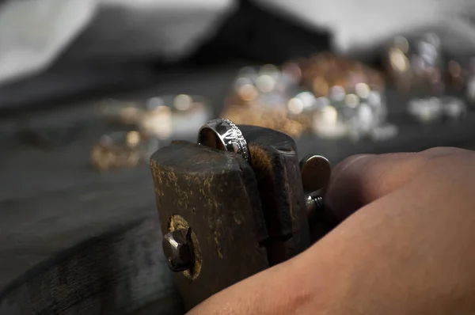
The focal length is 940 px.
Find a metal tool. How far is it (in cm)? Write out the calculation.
Pixel: (236, 205)
Edge pixels: (165, 249), (321, 156)
Span in pixels = √((321 - 165)² + (249 - 156)²) = 182 px
Actual span ≈ 6.6 cm
Distance from the camera = focal length · actual span / span in pixels = 940 · 6.6 / 182 = 34.1 cm
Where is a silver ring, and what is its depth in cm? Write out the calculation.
Pixel: (223, 137)
Edge pixels: (201, 127), (248, 148)
Span in pixels = √((248 - 201)² + (148 - 127)²) = 51 px
Actual span ≈ 1.9 cm
Distance from the camera = focal length · actual span / span in pixels = 940 · 1.9 / 51 = 35.0 cm
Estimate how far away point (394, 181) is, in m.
0.34
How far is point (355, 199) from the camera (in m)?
0.36
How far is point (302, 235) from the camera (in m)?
0.34
